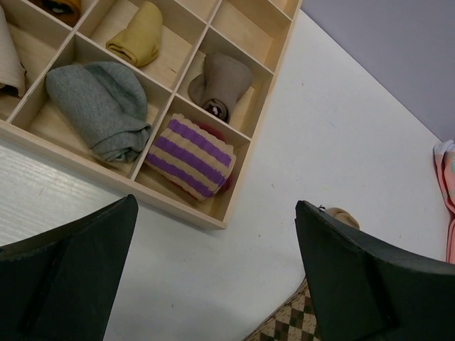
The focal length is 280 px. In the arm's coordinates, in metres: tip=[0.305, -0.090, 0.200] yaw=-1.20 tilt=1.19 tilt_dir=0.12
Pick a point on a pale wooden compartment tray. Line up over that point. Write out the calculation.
Pale wooden compartment tray: at (245, 30)
Going straight down, the gripper lands at: (135, 221)
Error right in the picture ≈ 0.137 m
Error up in the picture ≈ 0.298 m
Picture right, in the arm's axes = (cos(yaw), sin(yaw)) = (cos(-1.20), sin(-1.20)) = (0.362, -0.932)
Picture up, in the arm's axes = (-sin(yaw), cos(yaw)) = (0.932, 0.362)
Move = error right × picture right + error up × picture up = 0.137 × (0.362, -0.932) + 0.298 × (0.932, 0.362) = (0.327, -0.020) m
New position = tip + move = (0.305, -0.090) + (0.327, -0.020) = (0.632, -0.110) m
Length of the move = √(0.327² + (-0.020)²) = 0.328 m
Lined up before the move (within 0.02 m)? 0.328 ≥ 0.02, so no
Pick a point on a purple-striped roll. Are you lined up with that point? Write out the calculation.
Purple-striped roll: at (188, 155)
Going straight down, the gripper lands at: (135, 221)
Error right in the picture ≈ 0.034 m
Error up in the picture ≈ 0.065 m
Picture right, in the arm's axes = (cos(yaw), sin(yaw)) = (cos(-1.20), sin(-1.20)) = (0.362, -0.932)
Picture up, in the arm's axes = (-sin(yaw), cos(yaw)) = (0.932, 0.362)
Move = error right × picture right + error up × picture up = 0.034 × (0.362, -0.932) + 0.065 × (0.932, 0.362) = (0.073, -0.008) m
New position = tip + move = (0.305, -0.090) + (0.073, -0.008) = (0.378, -0.098) m
Length of the move = √(0.073² + (-0.008)²) = 0.073 m
Lined up (within 0.02 m)? 0.073 ≥ 0.02, so no
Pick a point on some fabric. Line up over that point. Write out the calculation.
Fabric: at (136, 44)
Going straight down, the gripper lands at: (135, 221)
Error right in the picture ≈ -0.024 m
Error up in the picture ≈ 0.189 m
Picture right, in the arm's axes = (cos(yaw), sin(yaw)) = (cos(-1.20), sin(-1.20)) = (0.362, -0.932)
Picture up, in the arm's axes = (-sin(yaw), cos(yaw)) = (0.932, 0.362)
Move = error right × picture right + error up × picture up = -0.024 × (0.362, -0.932) + 0.189 × (0.932, 0.362) = (0.167, 0.091) m
New position = tip + move = (0.305, -0.090) + (0.167, 0.091) = (0.472, 0.001) m
Length of the move = √(0.167² + 0.091²) = 0.190 m
Lined up before the move (within 0.02 m)? 0.190 ≥ 0.02, so no
